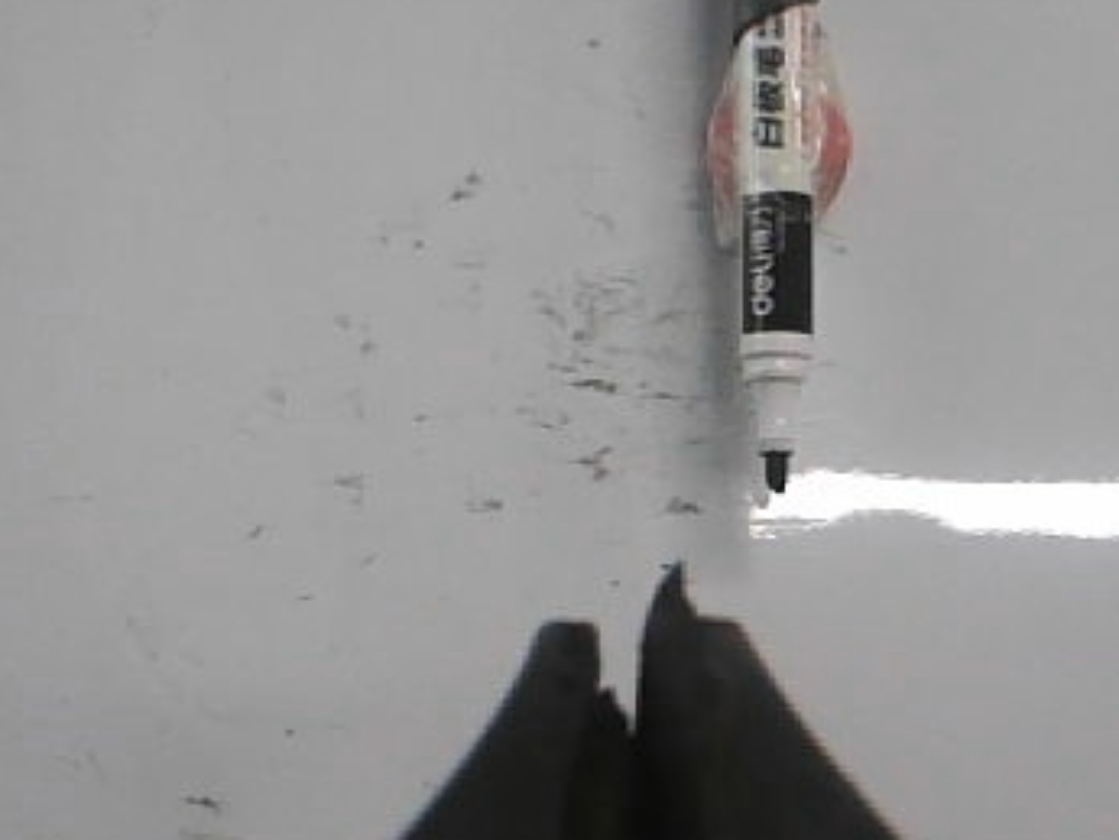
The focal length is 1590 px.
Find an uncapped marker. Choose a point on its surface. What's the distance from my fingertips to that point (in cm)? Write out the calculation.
Where the fingertips would meet: at (642, 833), depth ≈ 11.6 cm
Uncapped marker: at (776, 154), depth ≈ 31.3 cm
Forward = object depth - fingertip depth = 31.3 - 11.6 = 19.7 cm
Right of the fingertips ≈ 2.6 cm
Down from the fingertips ≈ -7.7 cm
Distance = √(forward² + right² + down²) = √(19.7² + 2.6² + (-7.7)²) = 21.3 cm
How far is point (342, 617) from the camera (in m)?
0.325
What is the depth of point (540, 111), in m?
0.340
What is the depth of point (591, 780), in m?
0.088
